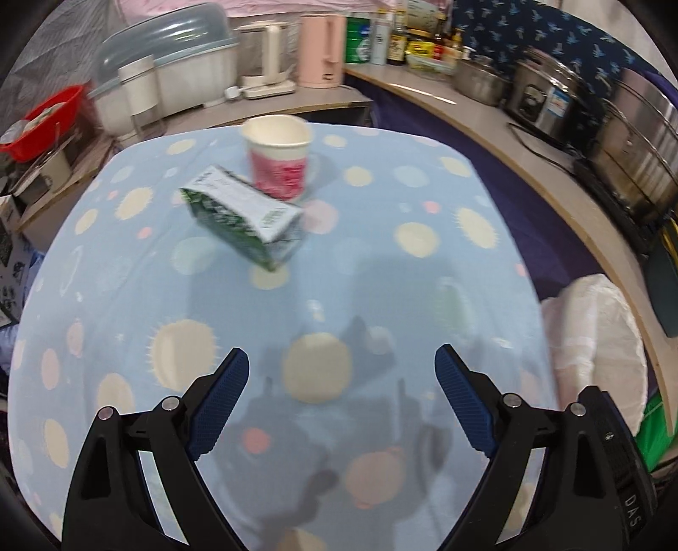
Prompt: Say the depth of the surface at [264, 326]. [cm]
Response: 19.4

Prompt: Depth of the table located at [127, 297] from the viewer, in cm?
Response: 18.8

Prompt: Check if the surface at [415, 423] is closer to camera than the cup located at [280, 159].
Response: yep

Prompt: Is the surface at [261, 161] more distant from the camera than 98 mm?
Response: yep

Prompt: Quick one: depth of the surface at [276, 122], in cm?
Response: 22.0

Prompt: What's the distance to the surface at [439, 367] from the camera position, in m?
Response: 0.107

